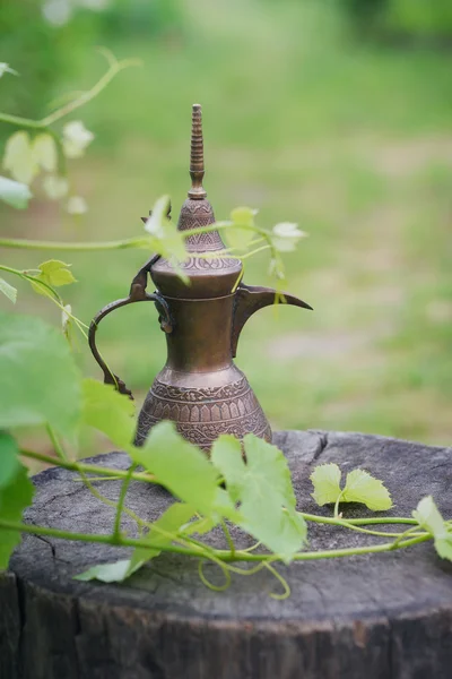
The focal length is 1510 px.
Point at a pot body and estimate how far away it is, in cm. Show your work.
Position in the image: (202, 378)
Opposite edges: (196, 300), (208, 449)
Size in pixels = √((208 - 196)² + (449 - 300)²) = 149 px
True size ≈ 11.8 cm
Depth = focal length · true size / size in pixels = 1510 · 11.8 / 149 = 119.6 cm
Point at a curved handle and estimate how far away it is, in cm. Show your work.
Position in the image: (129, 300)
Opposite edges: (104, 383), (158, 256)
Size in pixels = √((158 - 104)² + (383 - 256)²) = 138 px
True size ≈ 10.7 cm
Depth = focal length · true size / size in pixels = 1510 · 10.7 / 138 = 117.1 cm
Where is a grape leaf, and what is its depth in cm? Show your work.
Position in the image: (262, 492)
Opposite edges: (228, 436), (293, 555)
Size in pixels = √((293 - 228)² + (555 - 436)²) = 136 px
True size ≈ 8.8 cm
Depth = focal length · true size / size in pixels = 1510 · 8.8 / 136 = 97.7 cm
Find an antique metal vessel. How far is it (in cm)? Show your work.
Position in the image: (198, 328)
Opposite edges: (194, 104), (201, 447)
Size in pixels = √((201 - 194)² + (447 - 104)²) = 343 px
True size ≈ 26.8 cm
Depth = focal length · true size / size in pixels = 1510 · 26.8 / 343 = 118.0 cm
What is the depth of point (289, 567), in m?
1.055
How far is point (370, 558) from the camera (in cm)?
106.5
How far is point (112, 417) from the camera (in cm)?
97.8
